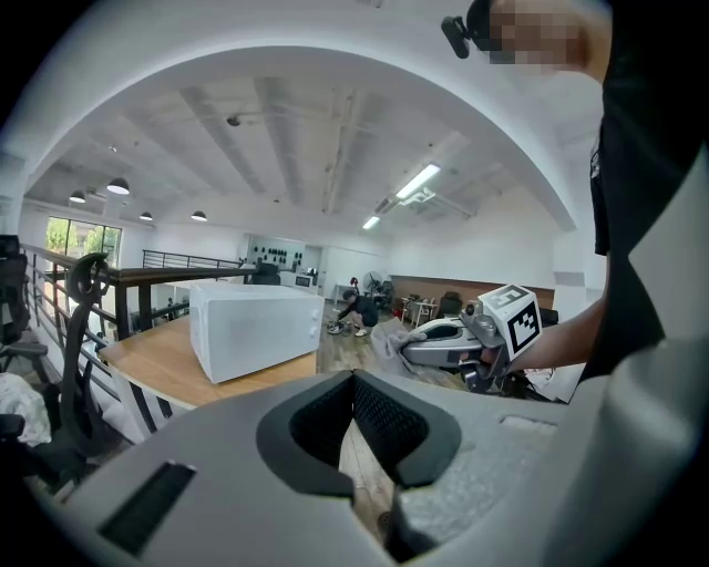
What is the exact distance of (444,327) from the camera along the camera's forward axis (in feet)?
0.789

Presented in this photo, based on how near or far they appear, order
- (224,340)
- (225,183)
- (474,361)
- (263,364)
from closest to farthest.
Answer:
1. (474,361)
2. (224,340)
3. (263,364)
4. (225,183)

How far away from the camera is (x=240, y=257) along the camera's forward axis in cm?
509.5

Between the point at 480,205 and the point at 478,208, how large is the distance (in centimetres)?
8.7

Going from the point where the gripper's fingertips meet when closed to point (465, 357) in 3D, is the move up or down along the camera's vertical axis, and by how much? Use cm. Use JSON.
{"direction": "down", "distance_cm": 4.2}

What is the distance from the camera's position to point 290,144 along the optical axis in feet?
8.998

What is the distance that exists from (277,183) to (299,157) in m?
1.665

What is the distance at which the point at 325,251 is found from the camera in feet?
18.424

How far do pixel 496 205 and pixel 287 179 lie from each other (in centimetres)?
501.0

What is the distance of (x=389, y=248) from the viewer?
6130 millimetres

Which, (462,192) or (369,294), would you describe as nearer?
(462,192)

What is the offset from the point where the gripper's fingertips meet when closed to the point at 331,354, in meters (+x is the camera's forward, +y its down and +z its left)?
(2.192, 0.942, 0.324)

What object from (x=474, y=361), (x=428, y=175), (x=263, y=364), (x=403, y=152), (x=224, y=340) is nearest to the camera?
(x=474, y=361)

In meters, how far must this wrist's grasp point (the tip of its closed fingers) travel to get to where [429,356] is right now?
0.141

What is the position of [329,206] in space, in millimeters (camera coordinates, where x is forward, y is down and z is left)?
(5125, -2581, 786)

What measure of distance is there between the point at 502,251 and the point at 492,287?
2.210ft

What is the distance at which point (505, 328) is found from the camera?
15.6 centimetres

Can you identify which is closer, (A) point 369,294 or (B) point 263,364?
(B) point 263,364

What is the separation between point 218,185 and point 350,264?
5355 millimetres

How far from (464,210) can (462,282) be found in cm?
154.3

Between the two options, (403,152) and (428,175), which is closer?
(428,175)

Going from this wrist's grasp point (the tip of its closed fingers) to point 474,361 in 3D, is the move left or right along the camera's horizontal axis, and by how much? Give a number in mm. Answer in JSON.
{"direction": "right", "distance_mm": 159}

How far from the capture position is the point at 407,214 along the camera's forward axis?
4.626m

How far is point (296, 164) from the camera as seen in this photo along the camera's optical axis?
341.7cm

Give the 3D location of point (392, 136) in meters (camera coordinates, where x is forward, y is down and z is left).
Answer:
(2.211, -2.482, -0.646)

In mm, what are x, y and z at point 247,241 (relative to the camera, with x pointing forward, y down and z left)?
(5112, -1509, 3639)

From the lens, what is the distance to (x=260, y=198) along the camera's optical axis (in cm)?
506.1
